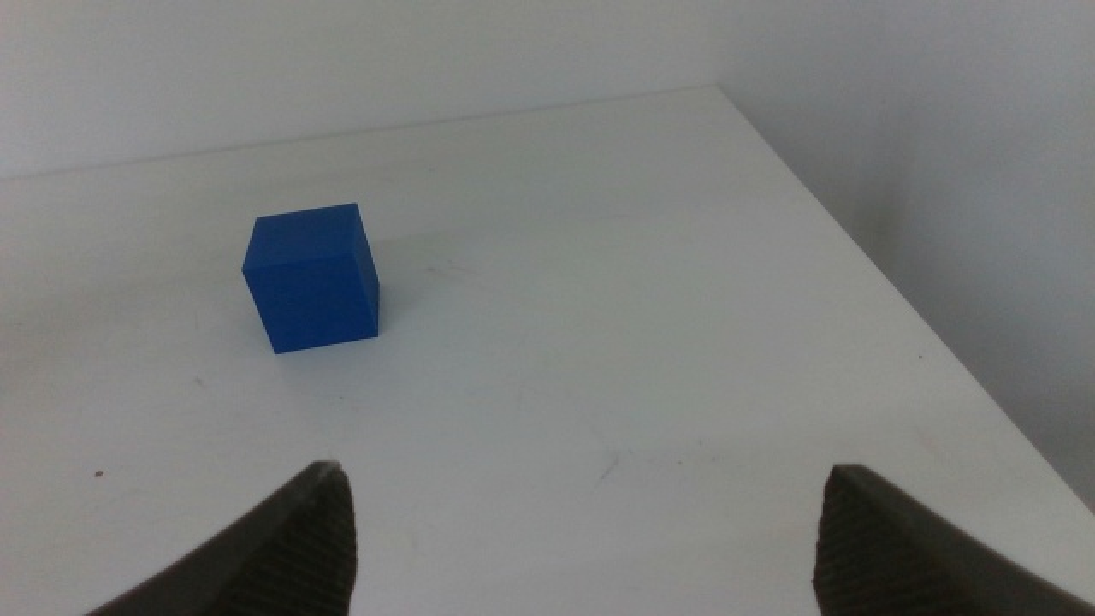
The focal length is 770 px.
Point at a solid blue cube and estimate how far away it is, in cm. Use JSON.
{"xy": [310, 271], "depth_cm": 36.0}
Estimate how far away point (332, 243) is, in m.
0.367
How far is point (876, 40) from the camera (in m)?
0.620
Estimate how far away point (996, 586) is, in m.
0.082
